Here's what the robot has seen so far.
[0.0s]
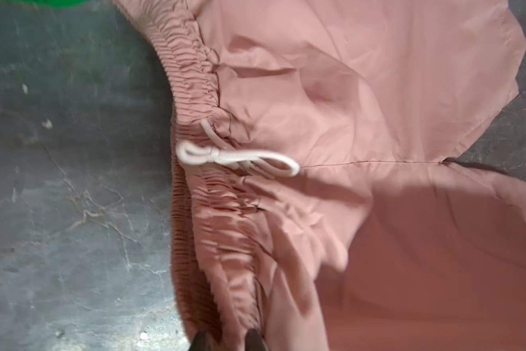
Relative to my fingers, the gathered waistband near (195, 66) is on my left.
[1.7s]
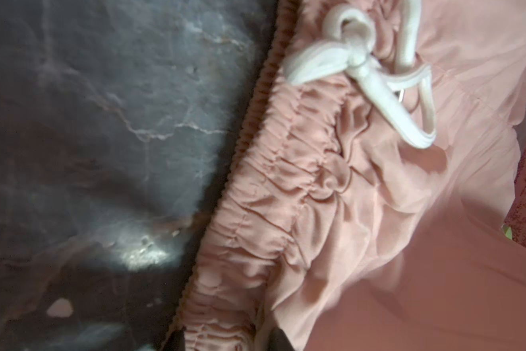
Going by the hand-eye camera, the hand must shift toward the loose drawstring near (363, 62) up.
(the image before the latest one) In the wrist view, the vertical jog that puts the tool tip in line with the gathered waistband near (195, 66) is 0.076m up.
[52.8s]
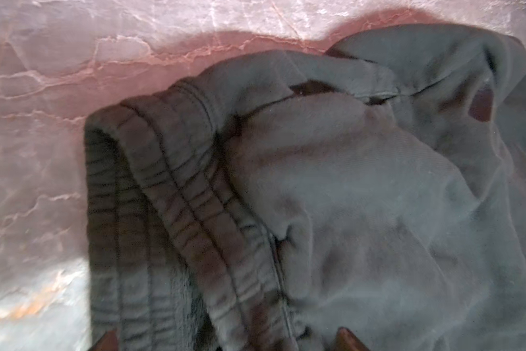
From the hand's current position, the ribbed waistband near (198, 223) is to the left.
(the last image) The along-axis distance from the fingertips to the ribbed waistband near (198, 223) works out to 0.048m.
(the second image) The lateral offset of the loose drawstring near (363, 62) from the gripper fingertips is 0.047m right.
